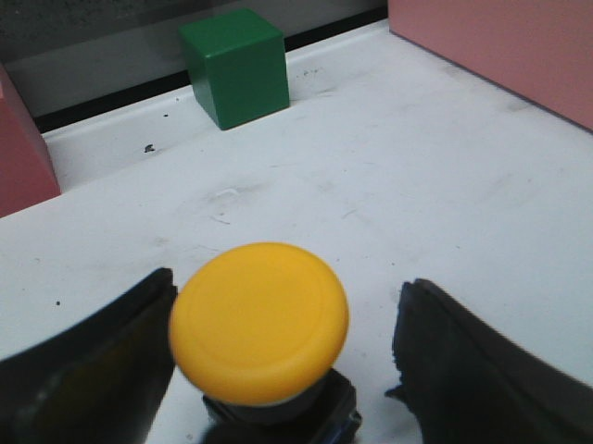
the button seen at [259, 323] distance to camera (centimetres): 9.2
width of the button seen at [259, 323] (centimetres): 3.6
